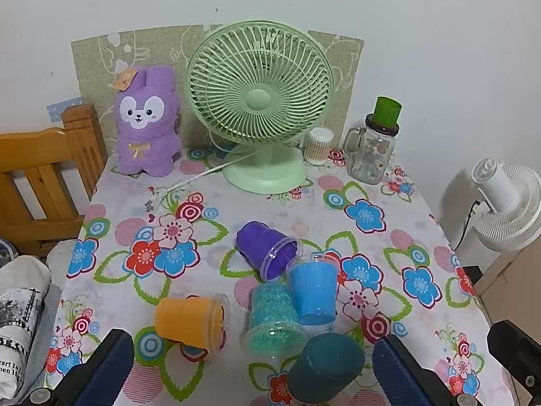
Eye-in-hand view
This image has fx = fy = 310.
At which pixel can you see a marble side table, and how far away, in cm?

The camera can't see the marble side table from here.

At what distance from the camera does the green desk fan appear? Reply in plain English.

Maybe 39.1 cm.

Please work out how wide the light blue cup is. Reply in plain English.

Around 6.4 cm across.

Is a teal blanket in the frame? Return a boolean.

false

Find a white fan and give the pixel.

507,203

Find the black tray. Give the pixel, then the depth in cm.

I can't spot any black tray.

